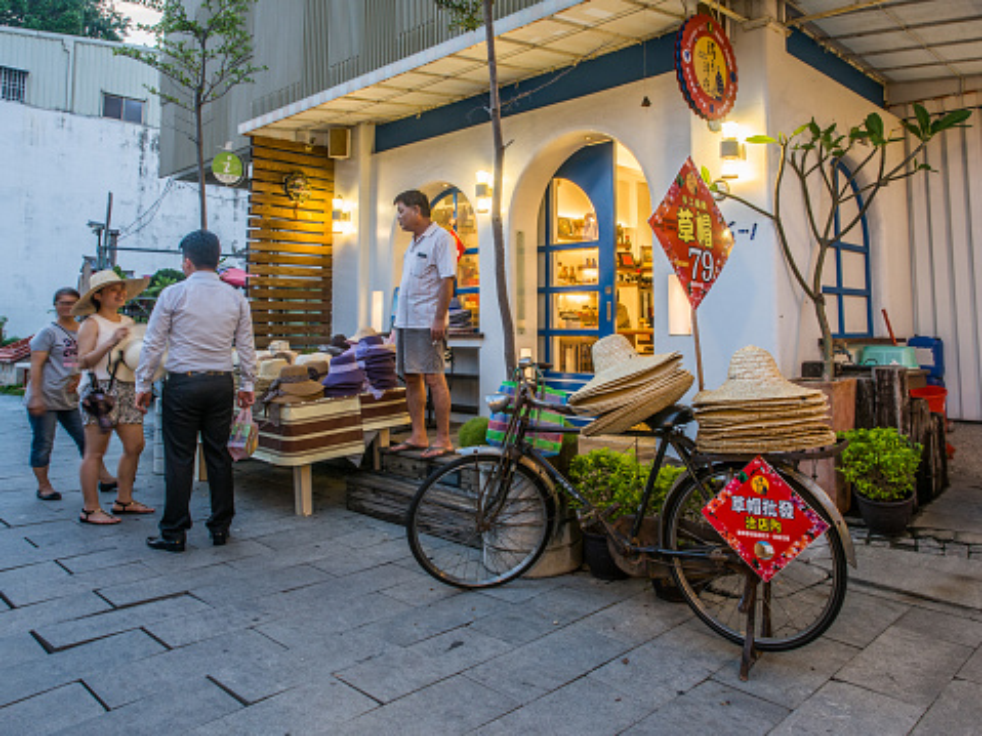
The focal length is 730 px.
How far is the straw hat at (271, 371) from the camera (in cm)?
656.1
